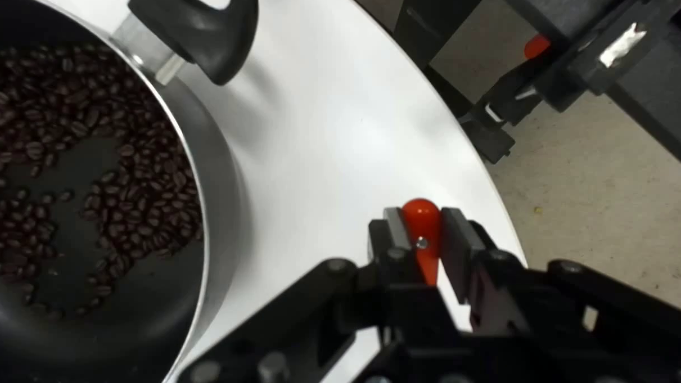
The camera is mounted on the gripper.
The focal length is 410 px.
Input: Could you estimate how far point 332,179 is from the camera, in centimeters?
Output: Roughly 30.7 centimeters.
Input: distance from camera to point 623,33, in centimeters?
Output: Roughly 17.4 centimeters.
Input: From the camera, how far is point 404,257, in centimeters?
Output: Roughly 12.5 centimeters.
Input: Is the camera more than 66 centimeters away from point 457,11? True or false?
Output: False.
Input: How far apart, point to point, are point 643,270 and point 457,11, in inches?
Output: Roughly 38.9 inches.
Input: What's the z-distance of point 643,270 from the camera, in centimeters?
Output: Roughly 107.4 centimeters.
